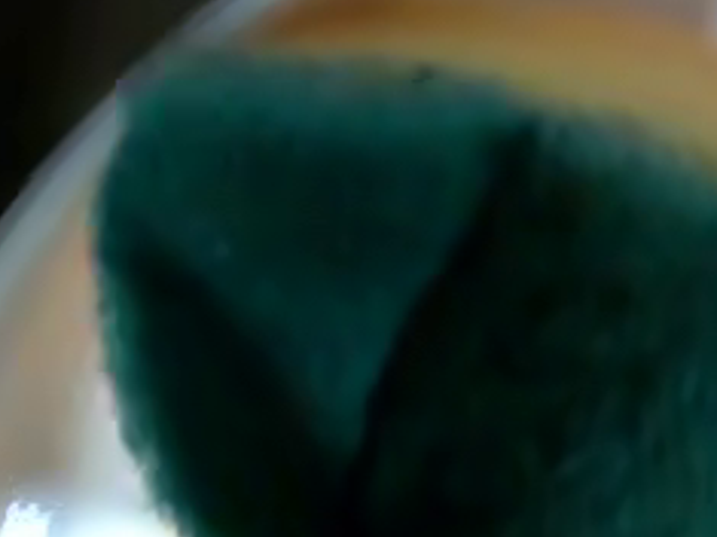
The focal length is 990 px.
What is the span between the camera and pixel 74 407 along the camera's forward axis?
0.103m

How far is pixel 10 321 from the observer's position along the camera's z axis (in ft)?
0.323

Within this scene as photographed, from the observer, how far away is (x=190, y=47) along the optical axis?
0.093 m

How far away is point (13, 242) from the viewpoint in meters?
0.096
